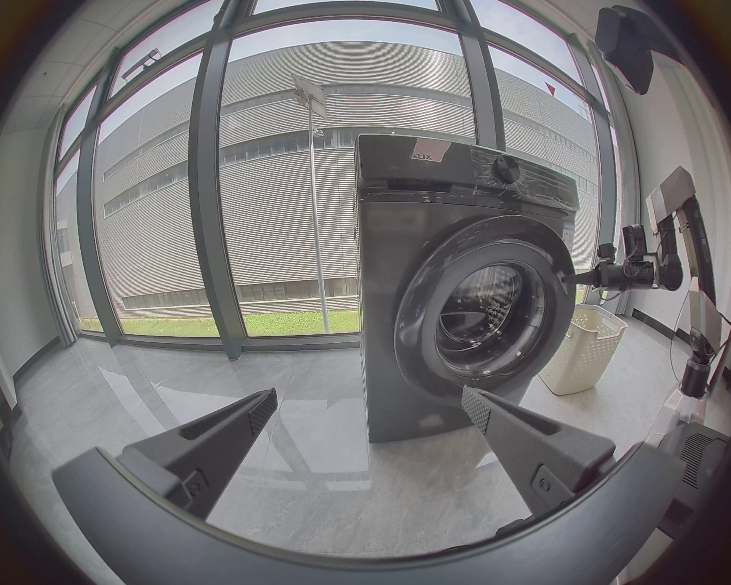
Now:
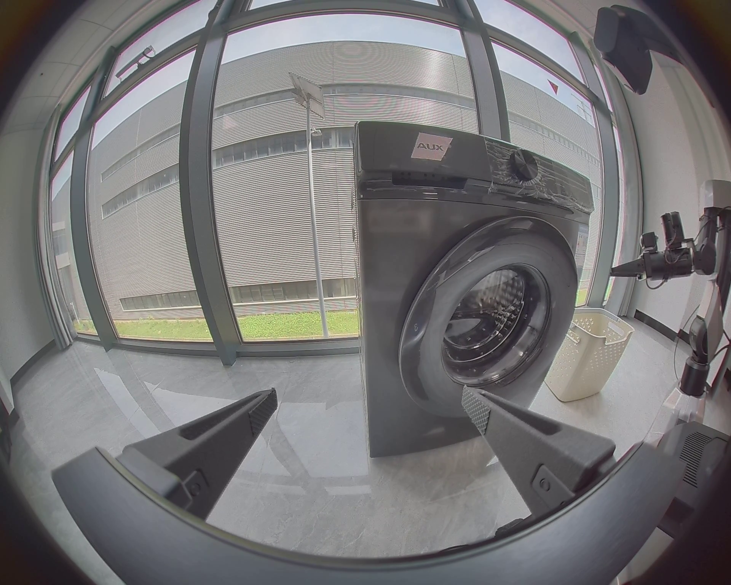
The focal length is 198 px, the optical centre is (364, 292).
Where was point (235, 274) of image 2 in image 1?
[238, 273]
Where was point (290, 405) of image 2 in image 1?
[293, 396]
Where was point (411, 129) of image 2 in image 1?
[406, 138]
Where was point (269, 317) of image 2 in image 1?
[273, 313]
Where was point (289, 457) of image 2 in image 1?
[292, 445]
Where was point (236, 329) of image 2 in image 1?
[241, 325]
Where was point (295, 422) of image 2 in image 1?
[298, 412]
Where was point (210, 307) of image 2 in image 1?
[218, 304]
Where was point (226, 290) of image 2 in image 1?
[232, 288]
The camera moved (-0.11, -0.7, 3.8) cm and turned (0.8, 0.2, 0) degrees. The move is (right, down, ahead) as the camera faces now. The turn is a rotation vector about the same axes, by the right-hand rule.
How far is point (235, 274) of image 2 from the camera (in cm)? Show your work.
Match in image 1: (238, 273)
Lens distortion: too large to triangulate
Depth ≈ 93.1 cm
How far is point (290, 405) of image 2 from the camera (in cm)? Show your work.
Match in image 1: (293, 396)
Lens distortion: too large to triangulate
Depth ≈ 72.4 cm
